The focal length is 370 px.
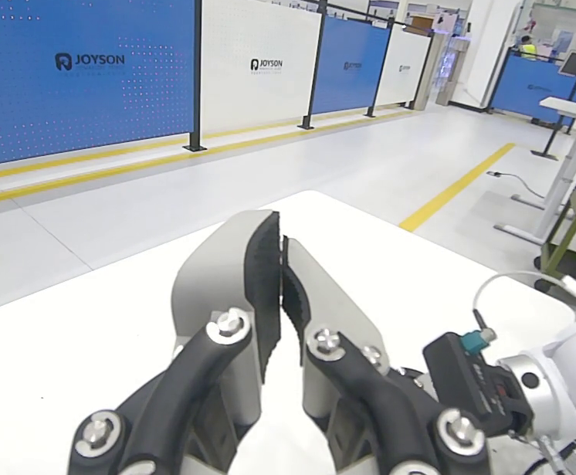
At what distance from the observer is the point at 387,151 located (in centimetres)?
341.8

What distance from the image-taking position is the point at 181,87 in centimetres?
254.7

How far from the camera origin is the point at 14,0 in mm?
1654

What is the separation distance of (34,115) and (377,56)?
3.597 m

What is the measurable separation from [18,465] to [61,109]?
2.182 m

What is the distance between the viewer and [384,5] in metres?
5.698

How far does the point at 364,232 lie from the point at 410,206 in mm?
1885

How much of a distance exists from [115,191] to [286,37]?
2.039 m

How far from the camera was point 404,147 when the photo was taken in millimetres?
3619

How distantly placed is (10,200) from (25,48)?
0.751 m

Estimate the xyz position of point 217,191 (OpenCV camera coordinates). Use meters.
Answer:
(-0.423, -0.277, 2.223)

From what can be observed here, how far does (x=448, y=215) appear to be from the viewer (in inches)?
97.14

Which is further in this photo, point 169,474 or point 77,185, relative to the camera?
point 77,185

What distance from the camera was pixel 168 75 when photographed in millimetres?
2436

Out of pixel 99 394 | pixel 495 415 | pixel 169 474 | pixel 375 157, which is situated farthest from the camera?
pixel 375 157

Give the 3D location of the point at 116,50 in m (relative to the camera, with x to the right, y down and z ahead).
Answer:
(-0.990, -1.077, 2.116)

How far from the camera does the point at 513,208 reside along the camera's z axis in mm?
2753

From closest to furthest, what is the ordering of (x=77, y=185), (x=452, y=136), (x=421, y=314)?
1. (x=421, y=314)
2. (x=77, y=185)
3. (x=452, y=136)

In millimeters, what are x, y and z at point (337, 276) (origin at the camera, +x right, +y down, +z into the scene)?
(81, 64, 611)

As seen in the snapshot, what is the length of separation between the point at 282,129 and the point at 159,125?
136.8 cm

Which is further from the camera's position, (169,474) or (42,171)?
(42,171)

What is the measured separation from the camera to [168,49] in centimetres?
236.8

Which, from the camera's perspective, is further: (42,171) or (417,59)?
(417,59)
